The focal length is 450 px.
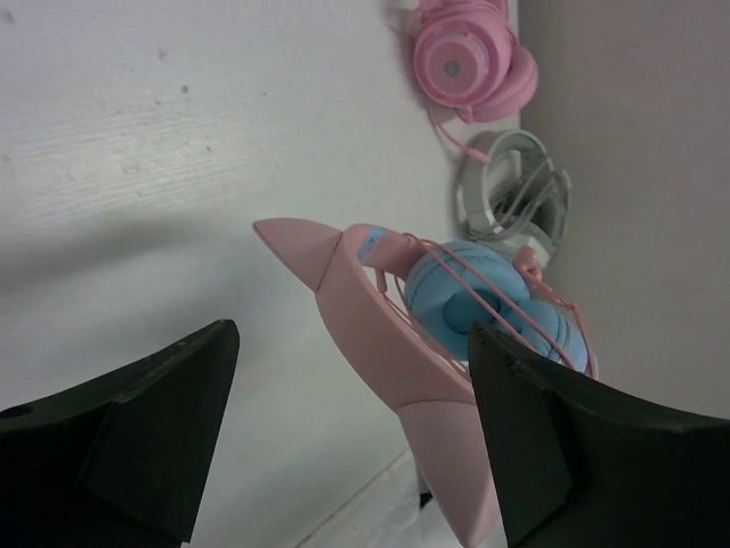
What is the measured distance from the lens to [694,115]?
1.982 feet

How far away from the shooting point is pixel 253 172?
0.390 m

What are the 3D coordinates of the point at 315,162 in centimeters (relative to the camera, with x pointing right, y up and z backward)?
(-4.9, 11.0, -43.4)

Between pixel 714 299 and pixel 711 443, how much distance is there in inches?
31.08

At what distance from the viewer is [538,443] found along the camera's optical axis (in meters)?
0.088

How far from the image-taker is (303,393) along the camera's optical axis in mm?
472

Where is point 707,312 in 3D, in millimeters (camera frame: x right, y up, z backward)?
(528, -57, -672)

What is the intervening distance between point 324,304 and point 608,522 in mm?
134

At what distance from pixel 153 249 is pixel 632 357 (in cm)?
79.4

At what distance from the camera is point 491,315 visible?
24.4 cm

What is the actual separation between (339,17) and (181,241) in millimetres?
263

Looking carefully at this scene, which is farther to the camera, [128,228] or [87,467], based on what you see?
[128,228]

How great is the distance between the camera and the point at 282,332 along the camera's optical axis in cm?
43.9

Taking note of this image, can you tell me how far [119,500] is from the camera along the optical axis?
79mm

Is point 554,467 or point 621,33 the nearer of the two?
point 554,467

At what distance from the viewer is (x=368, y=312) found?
170 millimetres

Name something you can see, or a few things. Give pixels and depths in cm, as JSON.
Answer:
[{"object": "light blue ear cup", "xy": [462, 311], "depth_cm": 24.4}]

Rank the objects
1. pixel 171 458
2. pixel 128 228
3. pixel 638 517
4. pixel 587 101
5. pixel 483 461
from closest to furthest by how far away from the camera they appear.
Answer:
pixel 638 517
pixel 171 458
pixel 483 461
pixel 128 228
pixel 587 101
